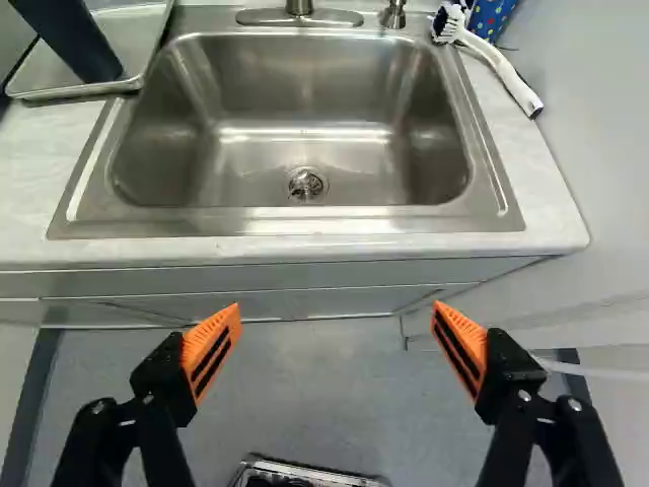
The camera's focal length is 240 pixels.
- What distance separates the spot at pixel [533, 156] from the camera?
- 37.9 cm
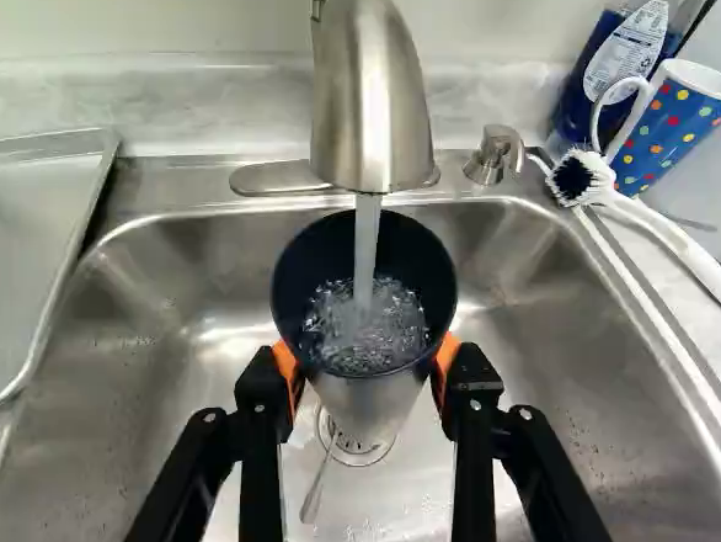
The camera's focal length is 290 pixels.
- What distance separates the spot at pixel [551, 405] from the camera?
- 37.8 cm
